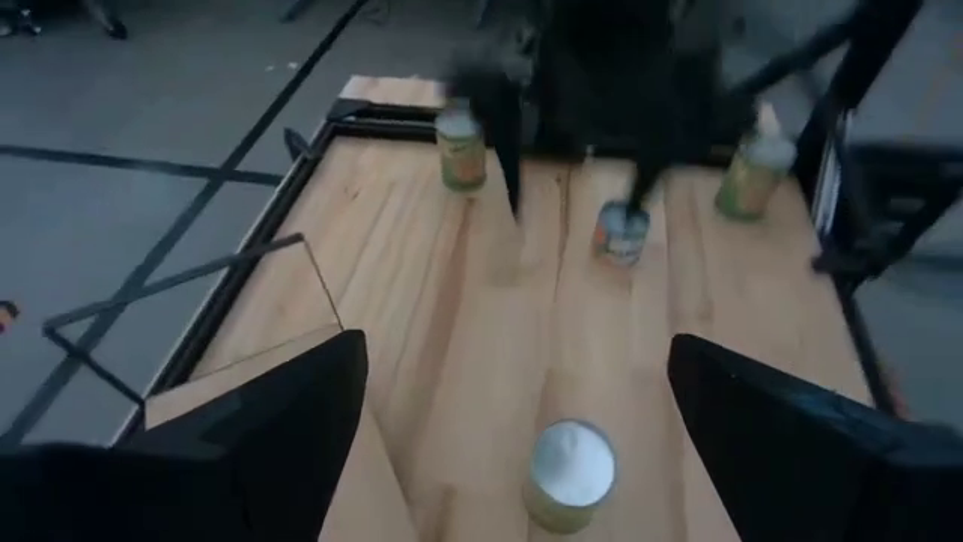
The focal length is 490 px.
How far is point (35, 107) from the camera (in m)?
2.50
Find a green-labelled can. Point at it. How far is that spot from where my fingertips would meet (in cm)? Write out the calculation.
Where the fingertips would meet: pixel (530, 361), depth ≈ 11.0 cm
Green-labelled can: pixel (763, 157), depth ≈ 60.1 cm
Forward = object depth − fingertip depth = 60.1 − 11.0 = 49.1 cm
Right of the fingertips ≈ 33.7 cm
Down from the fingertips ≈ -16.6 cm
Total distance = √(forward² + right² + down²) = √(49.1² + 33.7² + (-16.6)²) = 61.8 cm
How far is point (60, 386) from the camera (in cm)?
147.9
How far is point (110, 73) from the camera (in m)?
2.71
